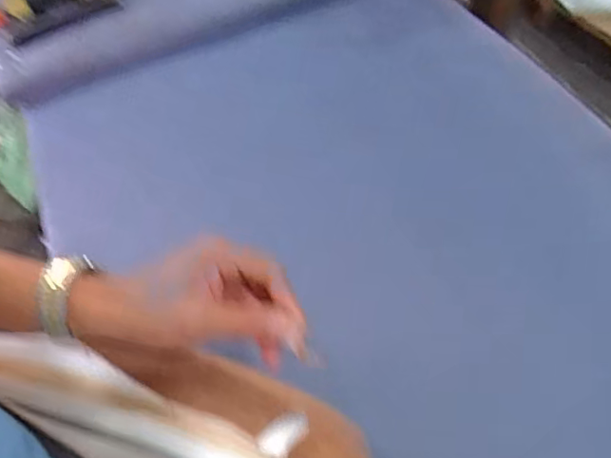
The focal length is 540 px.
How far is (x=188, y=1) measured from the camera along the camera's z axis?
0.979m

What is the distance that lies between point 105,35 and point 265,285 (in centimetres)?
73.4

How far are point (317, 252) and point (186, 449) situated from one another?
601mm

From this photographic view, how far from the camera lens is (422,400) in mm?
804

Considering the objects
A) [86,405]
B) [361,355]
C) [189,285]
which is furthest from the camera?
[361,355]

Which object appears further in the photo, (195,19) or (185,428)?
(195,19)

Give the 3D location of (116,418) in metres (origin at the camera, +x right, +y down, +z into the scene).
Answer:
(-0.135, 0.136, 0.379)

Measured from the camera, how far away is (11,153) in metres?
1.096

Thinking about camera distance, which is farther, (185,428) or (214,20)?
(214,20)

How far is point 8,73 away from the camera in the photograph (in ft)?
2.833

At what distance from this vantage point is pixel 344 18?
88.8 centimetres

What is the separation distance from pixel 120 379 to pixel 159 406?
0.035 meters

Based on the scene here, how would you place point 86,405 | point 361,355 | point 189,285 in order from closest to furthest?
point 189,285
point 86,405
point 361,355

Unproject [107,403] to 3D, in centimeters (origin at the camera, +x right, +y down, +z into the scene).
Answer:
(-14.2, 12.6, 38.1)

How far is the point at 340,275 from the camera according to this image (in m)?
0.939

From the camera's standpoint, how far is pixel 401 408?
82.6cm

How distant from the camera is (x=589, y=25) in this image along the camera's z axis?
1.681m

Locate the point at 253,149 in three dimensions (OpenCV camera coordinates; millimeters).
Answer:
(-88, -131, 921)

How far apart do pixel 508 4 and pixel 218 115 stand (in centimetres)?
69.5

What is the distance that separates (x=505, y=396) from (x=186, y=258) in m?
0.580

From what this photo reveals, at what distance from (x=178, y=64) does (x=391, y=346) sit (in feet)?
1.855

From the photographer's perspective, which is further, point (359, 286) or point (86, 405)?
point (359, 286)

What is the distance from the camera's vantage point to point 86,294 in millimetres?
343
